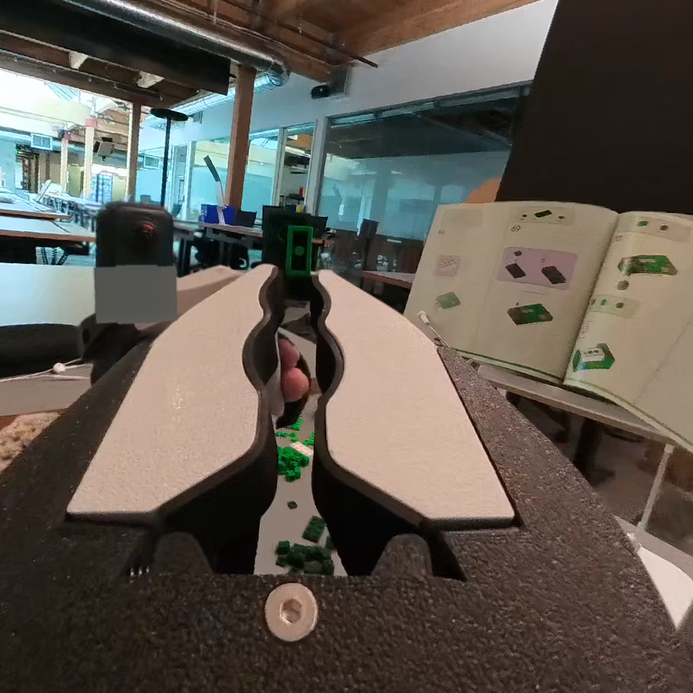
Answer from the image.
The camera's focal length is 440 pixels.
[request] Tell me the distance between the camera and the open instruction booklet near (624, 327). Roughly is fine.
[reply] 398 mm.
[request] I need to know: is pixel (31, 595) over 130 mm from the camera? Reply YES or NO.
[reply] NO
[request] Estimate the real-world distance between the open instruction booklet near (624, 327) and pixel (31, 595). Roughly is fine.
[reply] That's roughly 439 mm.
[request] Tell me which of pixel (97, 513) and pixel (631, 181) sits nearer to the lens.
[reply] Pixel (97, 513) is nearer.
